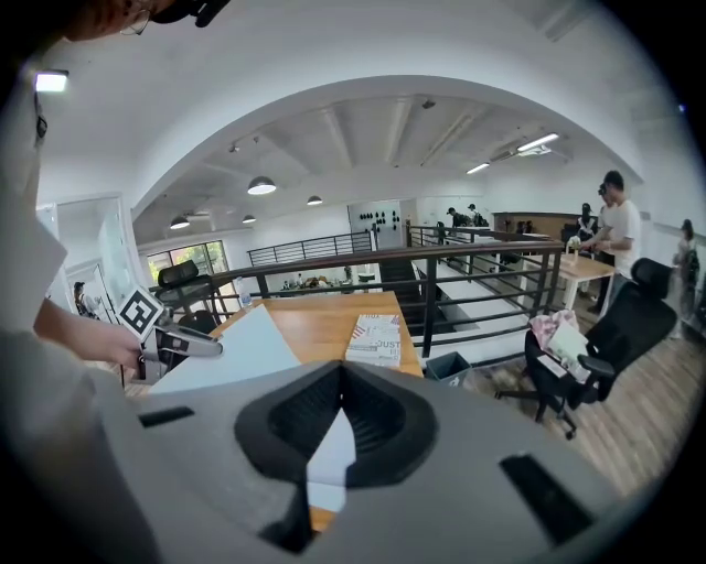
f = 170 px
(1) Find the depth of the spot at column 481, row 381.
Solution: It's about 0.95 metres away.
(2) between the spot at column 481, row 196 and the spot at column 348, row 139 which is further from camera
Solution: The more distant is the spot at column 481, row 196.
(3) how far away is the spot at column 381, row 190 from the camera in this shot
Solution: I'd say 5.81 metres.
(4) What's the distance from my viewpoint to the spot at column 267, row 289?
Solution: The spot at column 267, row 289 sits about 1.29 metres away.
(5) For the spot at column 440, row 237 and the spot at column 441, row 364, whose distance to the camera is larger?
Solution: My answer is the spot at column 440, row 237.
